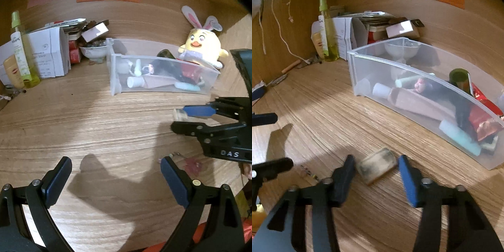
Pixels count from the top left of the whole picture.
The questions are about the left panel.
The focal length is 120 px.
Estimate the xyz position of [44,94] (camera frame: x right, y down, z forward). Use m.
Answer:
(-0.176, -0.069, 0.208)

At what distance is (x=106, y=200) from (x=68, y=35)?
0.352m

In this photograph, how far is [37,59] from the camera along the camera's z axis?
19.9 cm

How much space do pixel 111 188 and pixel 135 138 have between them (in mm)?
71

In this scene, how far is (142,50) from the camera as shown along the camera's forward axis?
289 millimetres

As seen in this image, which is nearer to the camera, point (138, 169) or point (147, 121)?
point (138, 169)

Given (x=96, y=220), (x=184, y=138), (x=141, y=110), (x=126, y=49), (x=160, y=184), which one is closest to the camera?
(x=96, y=220)

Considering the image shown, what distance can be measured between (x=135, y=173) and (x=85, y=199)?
0.063m

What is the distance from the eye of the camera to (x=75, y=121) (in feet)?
0.548

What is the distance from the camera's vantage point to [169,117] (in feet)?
0.619

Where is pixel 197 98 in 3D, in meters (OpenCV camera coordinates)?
(0.166, -0.063, 0.237)

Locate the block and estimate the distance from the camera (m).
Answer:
[179, 114], 0.179 m

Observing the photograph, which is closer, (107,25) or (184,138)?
(184,138)

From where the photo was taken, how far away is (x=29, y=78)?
206mm

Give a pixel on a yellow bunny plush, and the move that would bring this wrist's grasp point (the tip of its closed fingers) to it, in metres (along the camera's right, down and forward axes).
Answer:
(202, 44), offset (0.278, -0.306, 0.141)

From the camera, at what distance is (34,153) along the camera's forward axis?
126mm

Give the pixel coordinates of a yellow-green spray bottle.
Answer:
(23, 54)

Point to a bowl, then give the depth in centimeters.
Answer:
(93, 51), 27.4 centimeters

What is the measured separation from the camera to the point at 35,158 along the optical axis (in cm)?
12.2

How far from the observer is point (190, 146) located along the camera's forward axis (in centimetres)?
15.6

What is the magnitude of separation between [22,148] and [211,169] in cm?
28.2
